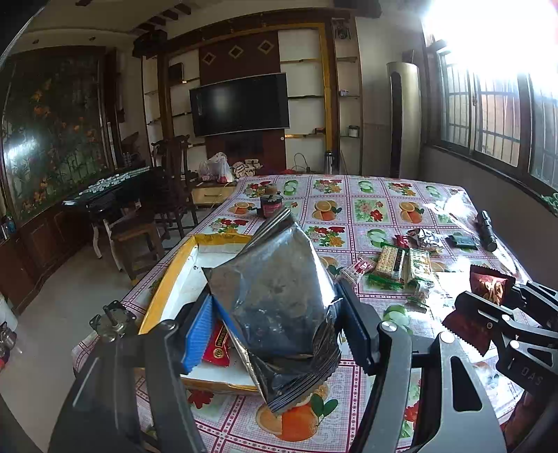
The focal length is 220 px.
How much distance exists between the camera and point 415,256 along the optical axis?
1.143 feet

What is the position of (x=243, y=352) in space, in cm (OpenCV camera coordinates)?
(-1.5, 5.8, 8.9)

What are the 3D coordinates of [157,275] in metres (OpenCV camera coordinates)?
(-0.233, 0.089, 0.368)

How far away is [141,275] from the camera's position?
1452 millimetres

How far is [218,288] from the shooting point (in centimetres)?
9.9

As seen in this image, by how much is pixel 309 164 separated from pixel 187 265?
237.9cm

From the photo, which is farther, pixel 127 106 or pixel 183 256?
pixel 127 106

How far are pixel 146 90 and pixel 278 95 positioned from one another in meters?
1.936

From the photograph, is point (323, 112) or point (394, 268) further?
point (323, 112)

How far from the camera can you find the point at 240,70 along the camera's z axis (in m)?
2.055

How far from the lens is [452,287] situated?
285mm

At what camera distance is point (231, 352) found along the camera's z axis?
23.1 centimetres

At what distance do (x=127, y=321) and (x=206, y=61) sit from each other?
3011mm

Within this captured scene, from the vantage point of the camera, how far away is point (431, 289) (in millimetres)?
296

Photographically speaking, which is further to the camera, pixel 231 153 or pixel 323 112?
pixel 231 153

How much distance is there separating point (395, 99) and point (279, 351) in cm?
236.7

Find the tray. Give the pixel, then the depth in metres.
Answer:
[164, 289], 0.283 metres

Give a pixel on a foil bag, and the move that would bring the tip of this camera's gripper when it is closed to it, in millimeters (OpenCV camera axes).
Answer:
(279, 299), offset (2, -1, -32)

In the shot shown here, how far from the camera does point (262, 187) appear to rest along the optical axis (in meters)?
0.732
